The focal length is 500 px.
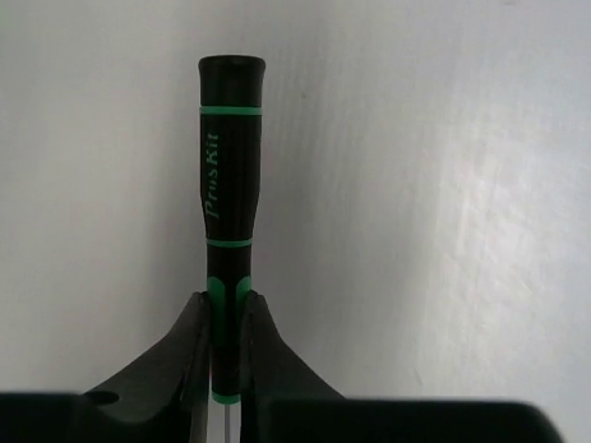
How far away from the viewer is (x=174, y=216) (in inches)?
9.10

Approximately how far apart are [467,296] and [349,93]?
0.098 m

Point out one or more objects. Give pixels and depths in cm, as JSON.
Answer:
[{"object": "screwdriver", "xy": [230, 166], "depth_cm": 12.9}]

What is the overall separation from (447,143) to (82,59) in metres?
0.170

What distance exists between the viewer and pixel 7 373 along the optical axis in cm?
25.5

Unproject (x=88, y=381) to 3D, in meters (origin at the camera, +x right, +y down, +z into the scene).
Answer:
(-0.107, 0.083, 0.246)

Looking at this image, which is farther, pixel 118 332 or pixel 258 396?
pixel 118 332

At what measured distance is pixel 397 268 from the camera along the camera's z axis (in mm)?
216

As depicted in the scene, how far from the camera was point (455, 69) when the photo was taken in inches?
8.13

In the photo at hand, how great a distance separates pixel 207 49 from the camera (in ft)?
0.729

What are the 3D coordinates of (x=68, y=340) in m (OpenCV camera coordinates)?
(-0.118, 0.061, 0.246)

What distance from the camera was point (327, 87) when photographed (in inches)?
8.46

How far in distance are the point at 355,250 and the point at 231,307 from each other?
9.2 cm

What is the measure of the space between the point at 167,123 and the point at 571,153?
6.59 inches

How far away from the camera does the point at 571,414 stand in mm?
209

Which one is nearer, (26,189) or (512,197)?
(512,197)

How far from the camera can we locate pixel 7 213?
24.6 centimetres

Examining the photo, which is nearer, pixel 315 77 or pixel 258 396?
pixel 258 396
